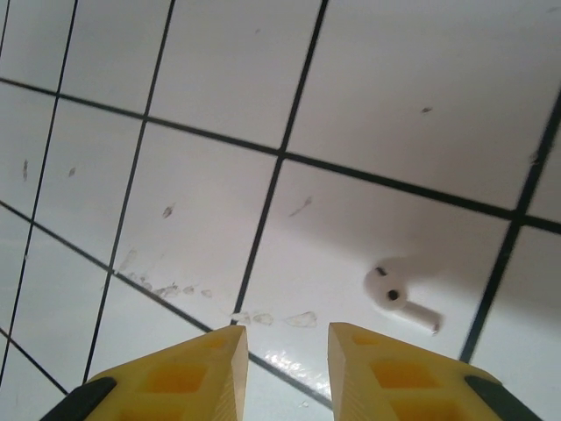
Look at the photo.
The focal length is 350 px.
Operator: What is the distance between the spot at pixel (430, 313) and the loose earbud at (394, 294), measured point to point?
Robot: 1.5 cm
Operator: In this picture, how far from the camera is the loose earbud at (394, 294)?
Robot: 14.1 cm
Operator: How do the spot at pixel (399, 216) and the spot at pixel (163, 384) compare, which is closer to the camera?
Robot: the spot at pixel (163, 384)
